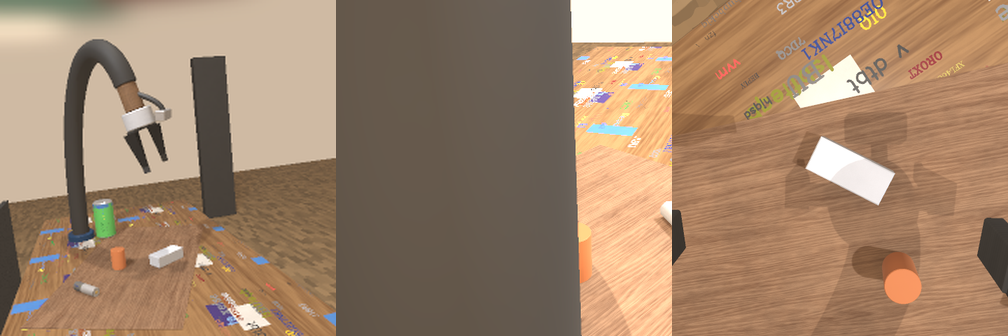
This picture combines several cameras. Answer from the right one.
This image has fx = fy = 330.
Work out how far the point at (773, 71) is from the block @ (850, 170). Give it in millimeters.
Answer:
It's about 145 millimeters.
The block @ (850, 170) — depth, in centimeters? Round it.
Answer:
I'd estimate 35 centimeters.
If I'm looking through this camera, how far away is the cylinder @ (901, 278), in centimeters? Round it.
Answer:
It's roughly 33 centimeters from the lens.
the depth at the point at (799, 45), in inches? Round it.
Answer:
I'd estimate 15 inches.
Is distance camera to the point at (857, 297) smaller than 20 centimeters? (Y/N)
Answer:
N
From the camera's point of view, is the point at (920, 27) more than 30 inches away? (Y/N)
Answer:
N
